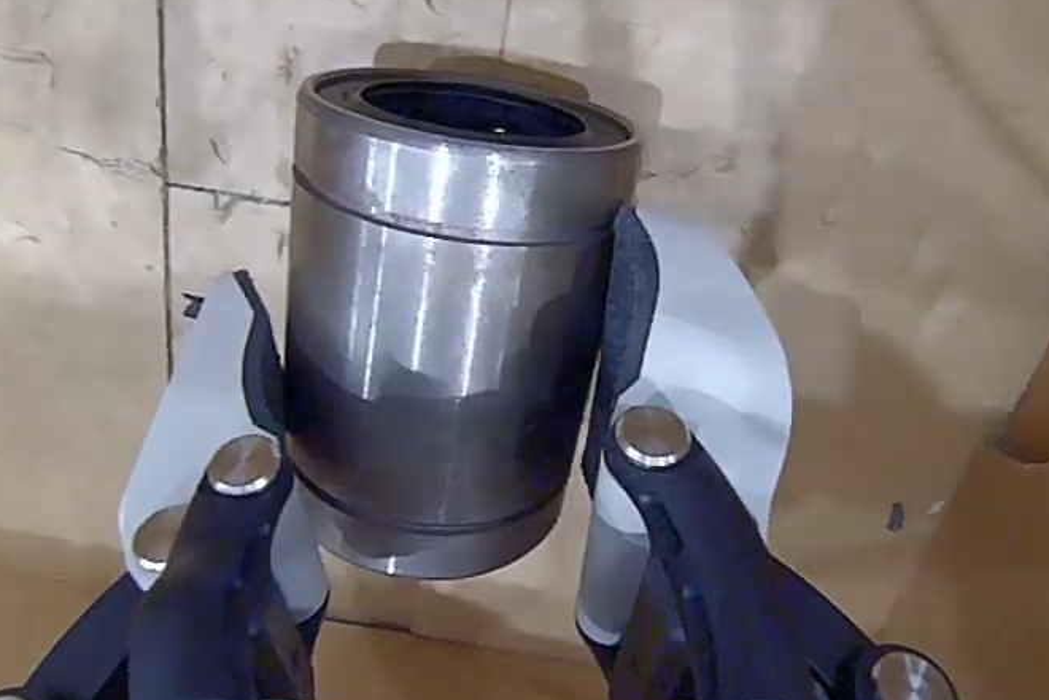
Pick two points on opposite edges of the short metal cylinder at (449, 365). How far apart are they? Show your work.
Real size ≈ 7.6 cm
Edge pixels: (433, 576), (472, 77)
Apparent size = sqrt((472 - 433)^2 + (576 - 77)^2) = 501 px
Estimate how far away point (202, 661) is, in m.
0.066
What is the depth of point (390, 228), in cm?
9.9
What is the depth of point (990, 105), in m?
0.132
